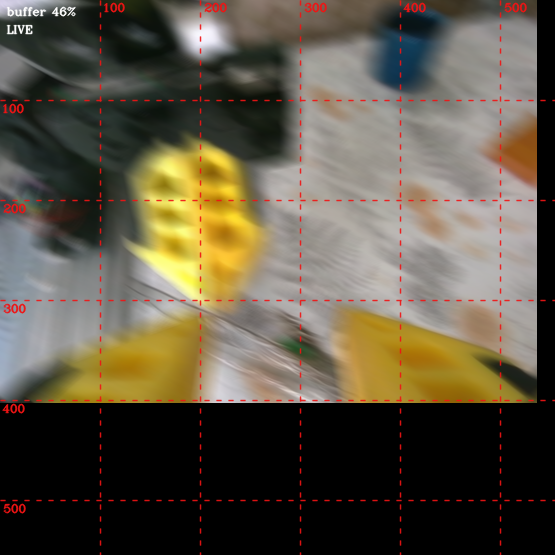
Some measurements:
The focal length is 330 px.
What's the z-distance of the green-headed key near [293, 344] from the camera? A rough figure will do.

29 cm

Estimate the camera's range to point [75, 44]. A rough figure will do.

10 cm

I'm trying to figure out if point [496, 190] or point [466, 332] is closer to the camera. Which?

point [466, 332]

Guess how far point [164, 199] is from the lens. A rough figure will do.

12 cm

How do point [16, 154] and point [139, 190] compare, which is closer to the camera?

point [139, 190]

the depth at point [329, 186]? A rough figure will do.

40 cm

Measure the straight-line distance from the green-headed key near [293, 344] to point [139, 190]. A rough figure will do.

22 cm

